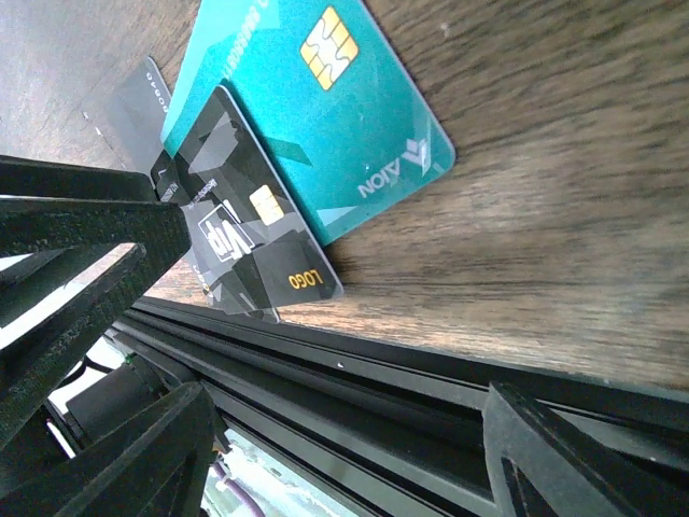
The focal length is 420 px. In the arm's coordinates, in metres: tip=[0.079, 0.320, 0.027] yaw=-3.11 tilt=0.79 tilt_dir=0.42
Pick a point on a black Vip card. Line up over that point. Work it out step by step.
Black Vip card: pixel (259, 255)
Going straight down, the gripper lands at: (392, 368)
Gap right in the image ~ -0.046 m
Gap up in the image ~ 0.011 m
Image right, in the arm's axes = (cos(yaw), sin(yaw)) = (cos(-3.11), sin(-3.11)) = (-1.000, -0.032)
Image up, in the arm's axes = (-sin(yaw), cos(yaw)) = (0.032, -1.000)
Move = gap right * image right + gap up * image up = -0.046 * (-1.000, -0.032) + 0.011 * (0.032, -1.000) = (0.046, -0.010) m
Target = tip + move = (0.079, 0.320) + (0.046, -0.010) = (0.125, 0.310) m
Distance to move = sqrt(0.046**2 + (-0.010)**2) = 0.047 m
Already lined up (within 0.02 m)? 0.047 >= 0.02, so no
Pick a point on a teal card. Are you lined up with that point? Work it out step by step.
Teal card: pixel (352, 139)
Going straight down, the gripper lands at: (392, 368)
Gap right in the image ~ -0.014 m
Gap up in the image ~ 0.055 m
Image right, in the arm's axes = (cos(yaw), sin(yaw)) = (cos(-3.11), sin(-3.11)) = (-1.000, -0.032)
Image up, in the arm's axes = (-sin(yaw), cos(yaw)) = (0.032, -1.000)
Move = gap right * image right + gap up * image up = -0.014 * (-1.000, -0.032) + 0.055 * (0.032, -1.000) = (0.016, -0.055) m
Target = tip + move = (0.079, 0.320) + (0.016, -0.055) = (0.095, 0.265) m
Distance to move = sqrt(0.016**2 + (-0.055)**2) = 0.057 m
Lined up (within 0.02 m)? 0.057 >= 0.02, so no
